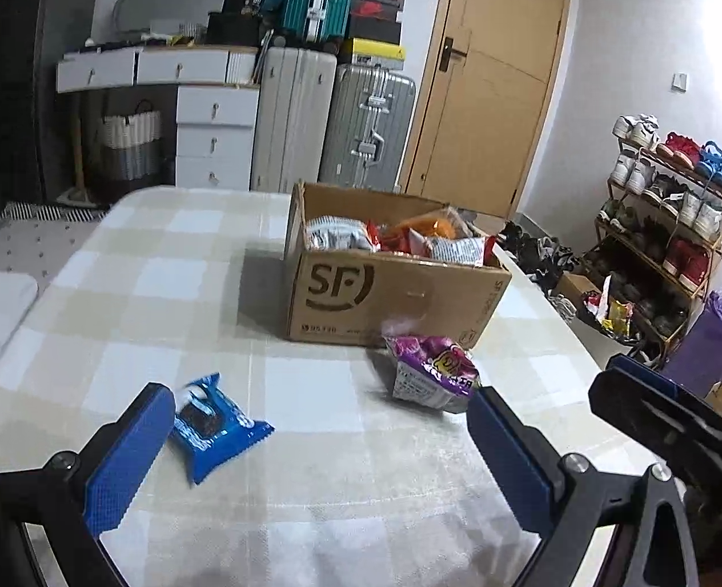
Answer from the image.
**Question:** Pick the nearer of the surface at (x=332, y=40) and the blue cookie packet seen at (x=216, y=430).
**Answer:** the blue cookie packet seen at (x=216, y=430)

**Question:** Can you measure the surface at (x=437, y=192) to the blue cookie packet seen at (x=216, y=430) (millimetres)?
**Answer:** 2690 mm

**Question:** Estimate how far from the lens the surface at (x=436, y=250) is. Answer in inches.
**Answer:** 14.5 in

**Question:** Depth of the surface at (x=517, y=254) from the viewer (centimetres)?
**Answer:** 216.2 cm

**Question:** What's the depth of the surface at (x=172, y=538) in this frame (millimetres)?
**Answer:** 183 mm

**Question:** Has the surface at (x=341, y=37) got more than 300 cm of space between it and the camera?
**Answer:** no

